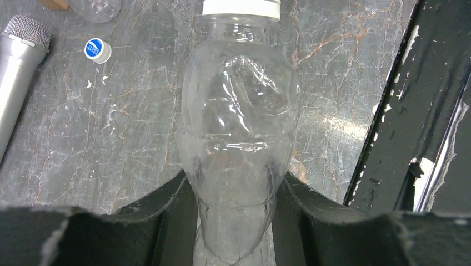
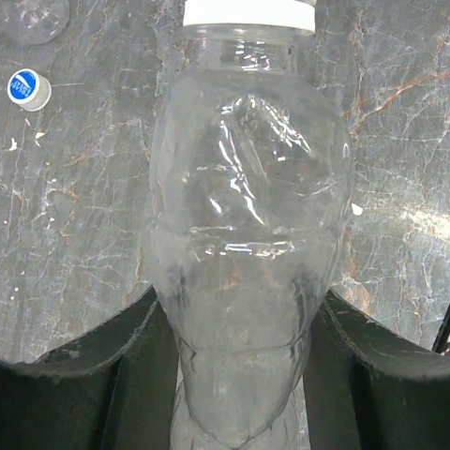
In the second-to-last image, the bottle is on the left.
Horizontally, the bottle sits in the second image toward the left.
